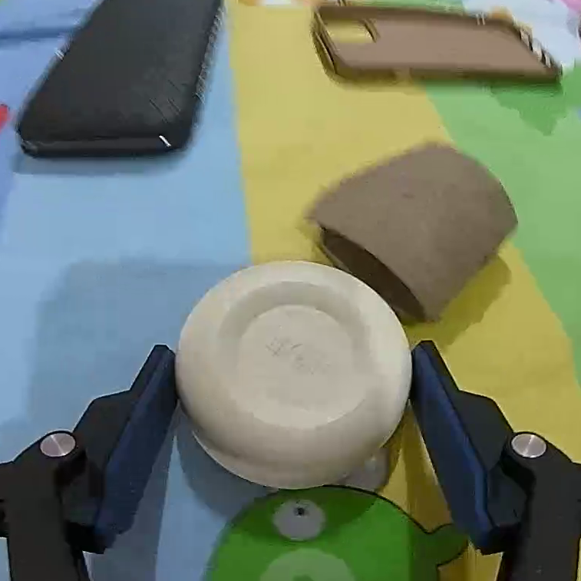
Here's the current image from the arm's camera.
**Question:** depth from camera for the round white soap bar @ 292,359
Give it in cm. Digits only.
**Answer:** 10.6

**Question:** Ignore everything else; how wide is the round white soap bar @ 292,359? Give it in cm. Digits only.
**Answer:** 5.5

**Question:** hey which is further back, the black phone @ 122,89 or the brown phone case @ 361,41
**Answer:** brown phone case

